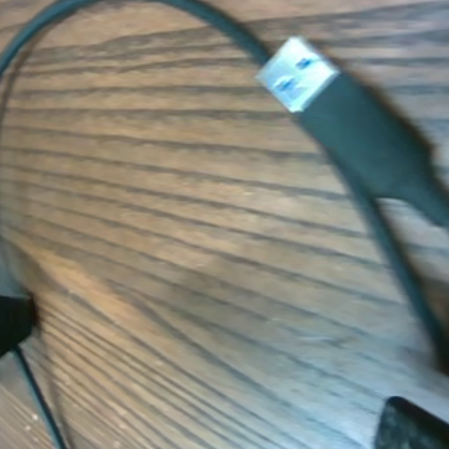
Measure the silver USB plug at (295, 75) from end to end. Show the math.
Physical size ~ 1.2 cm
Edge pixels: (275, 96), (317, 52)
Size in pixels = sqrt((317 - 275)**2 + (96 - 52)**2) = 61 px
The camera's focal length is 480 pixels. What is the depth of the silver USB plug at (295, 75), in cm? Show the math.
Depth = focal length * physical size / size in pixels = 480 * 1.2 / 61 = 9.4 cm
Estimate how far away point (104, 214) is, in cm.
16.2
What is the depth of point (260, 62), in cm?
11.6
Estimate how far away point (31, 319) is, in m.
0.197
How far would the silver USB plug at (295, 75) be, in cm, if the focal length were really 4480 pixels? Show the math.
Depth = focal length * physical size / size in pixels = 4480 * 1.2 / 61 = 88.1 cm
